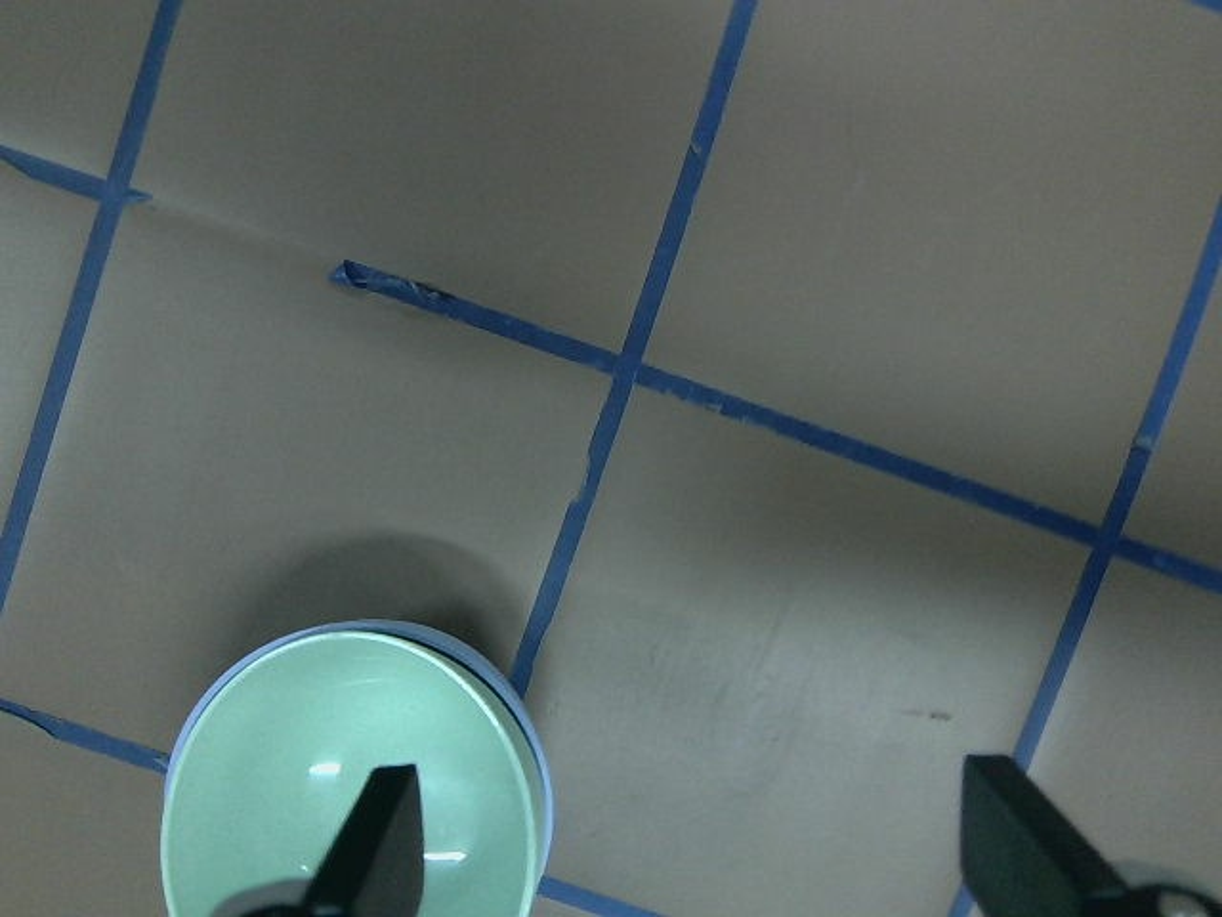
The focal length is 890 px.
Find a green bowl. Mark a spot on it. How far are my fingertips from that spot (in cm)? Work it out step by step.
Where the fingertips would meet: at (684, 779), depth ≈ 16.0 cm
Green bowl: at (277, 749), depth ≈ 38.7 cm
Ahead = object depth − fingertip depth = 38.7 − 16.0 = 22.7 cm
Right of the fingertips ≈ -16.0 cm
Down from the fingertips ≈ 6.8 cm
Straight-line distance = √(ahead² + right² + down²) = √(22.7² + (-16.0)² + 6.8²) = 28.6 cm
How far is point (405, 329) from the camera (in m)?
0.40
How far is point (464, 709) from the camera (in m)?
0.40
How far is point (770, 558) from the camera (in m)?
0.41
